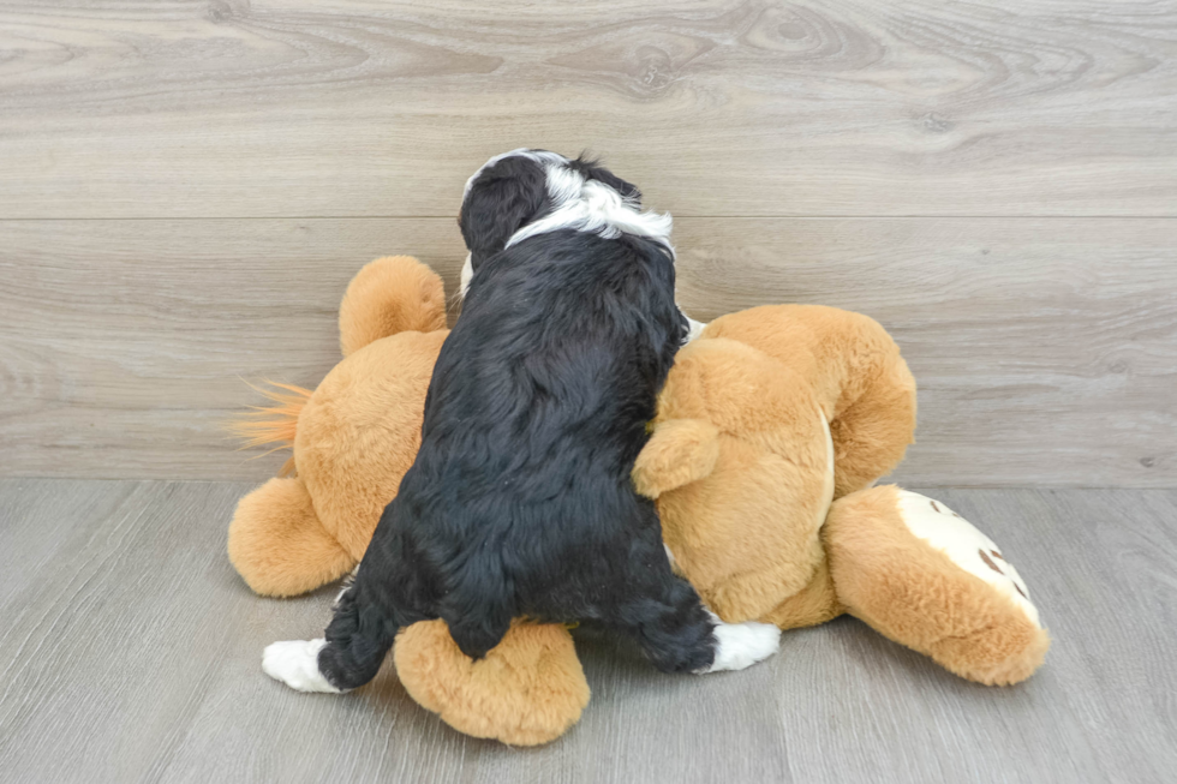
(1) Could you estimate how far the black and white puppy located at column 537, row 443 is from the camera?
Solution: Approx. 592 millimetres.
